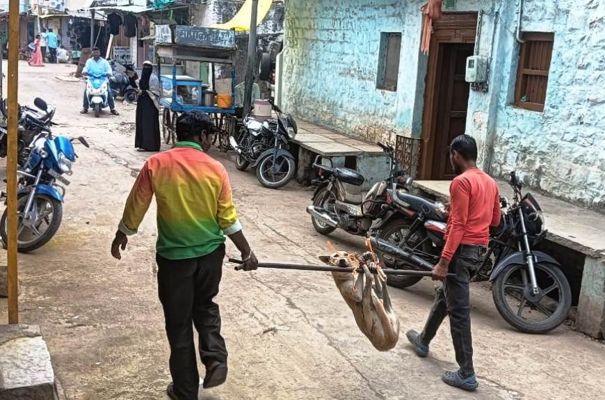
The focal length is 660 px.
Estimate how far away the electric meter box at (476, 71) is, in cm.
819.5
